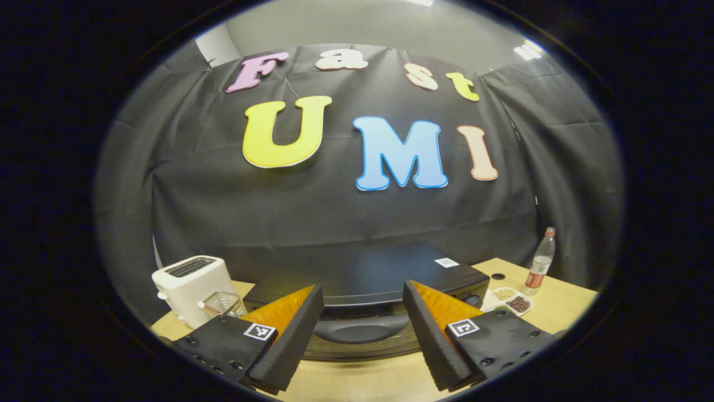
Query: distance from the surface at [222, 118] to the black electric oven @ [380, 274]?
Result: 84.8 centimetres
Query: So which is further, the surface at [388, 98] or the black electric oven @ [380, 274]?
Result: The surface at [388, 98]
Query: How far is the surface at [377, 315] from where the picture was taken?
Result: 17.5 centimetres
